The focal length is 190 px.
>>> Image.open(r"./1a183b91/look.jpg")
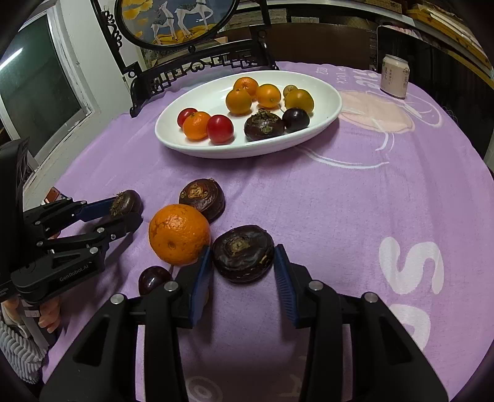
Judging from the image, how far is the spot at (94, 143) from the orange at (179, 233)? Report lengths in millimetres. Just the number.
460
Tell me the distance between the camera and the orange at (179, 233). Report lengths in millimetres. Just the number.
113
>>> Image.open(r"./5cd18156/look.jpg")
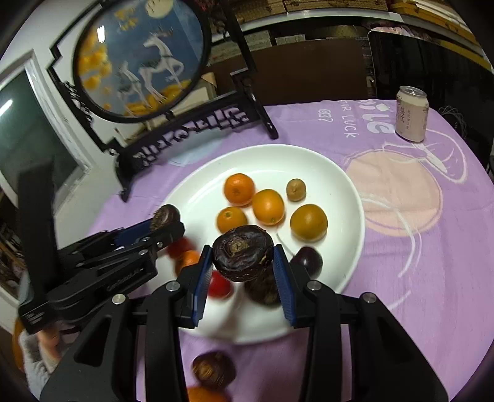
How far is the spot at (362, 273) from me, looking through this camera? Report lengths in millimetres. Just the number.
147
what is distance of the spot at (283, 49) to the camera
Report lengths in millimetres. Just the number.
716
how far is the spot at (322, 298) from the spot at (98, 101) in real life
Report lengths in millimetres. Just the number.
480
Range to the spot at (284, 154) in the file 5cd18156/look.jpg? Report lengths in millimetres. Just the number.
257
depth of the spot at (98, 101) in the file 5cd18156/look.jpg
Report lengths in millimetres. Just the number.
275
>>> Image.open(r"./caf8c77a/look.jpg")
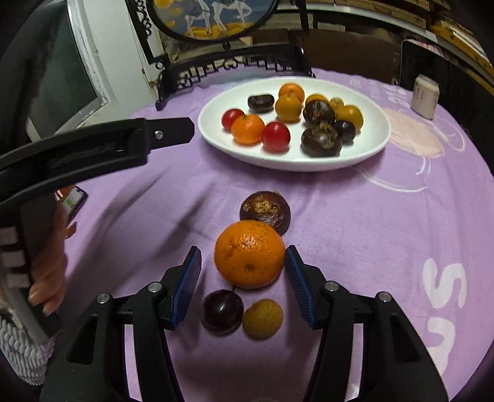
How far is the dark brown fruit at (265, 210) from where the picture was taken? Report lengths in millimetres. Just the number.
139
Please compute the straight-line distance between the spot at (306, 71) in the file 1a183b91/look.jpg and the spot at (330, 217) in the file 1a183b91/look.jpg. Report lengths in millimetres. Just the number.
420
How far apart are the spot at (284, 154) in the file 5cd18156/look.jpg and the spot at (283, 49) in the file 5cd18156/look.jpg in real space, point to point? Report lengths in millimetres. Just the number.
850
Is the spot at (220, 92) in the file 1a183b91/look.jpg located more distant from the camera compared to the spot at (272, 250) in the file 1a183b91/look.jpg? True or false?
True
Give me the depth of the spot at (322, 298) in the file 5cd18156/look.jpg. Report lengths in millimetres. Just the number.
68
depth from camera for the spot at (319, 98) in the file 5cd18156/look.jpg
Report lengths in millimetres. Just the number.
836
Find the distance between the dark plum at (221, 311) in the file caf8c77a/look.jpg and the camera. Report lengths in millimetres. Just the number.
95
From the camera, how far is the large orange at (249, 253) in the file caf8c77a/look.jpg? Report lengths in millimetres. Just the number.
104
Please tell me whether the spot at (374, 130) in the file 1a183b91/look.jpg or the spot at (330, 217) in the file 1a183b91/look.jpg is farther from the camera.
spot at (374, 130) in the file 1a183b91/look.jpg
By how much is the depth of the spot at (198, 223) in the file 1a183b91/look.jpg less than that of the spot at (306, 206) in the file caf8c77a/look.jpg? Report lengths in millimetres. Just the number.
38
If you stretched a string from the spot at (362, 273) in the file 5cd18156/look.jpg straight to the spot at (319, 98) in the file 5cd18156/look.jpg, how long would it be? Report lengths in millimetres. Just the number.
965
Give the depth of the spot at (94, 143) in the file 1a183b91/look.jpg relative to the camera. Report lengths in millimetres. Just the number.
362
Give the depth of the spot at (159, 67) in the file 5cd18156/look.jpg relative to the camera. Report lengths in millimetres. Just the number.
273
